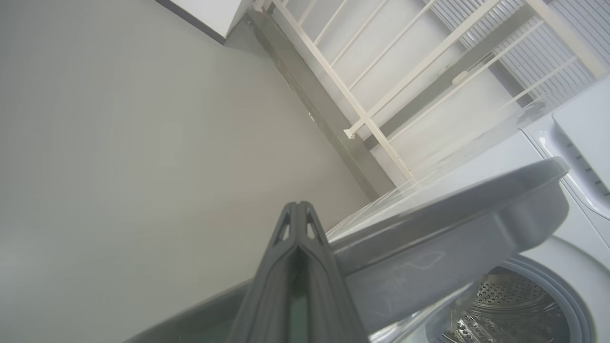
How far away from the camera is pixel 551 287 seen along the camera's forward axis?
37.6 centimetres

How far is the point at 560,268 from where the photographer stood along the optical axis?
0.369m
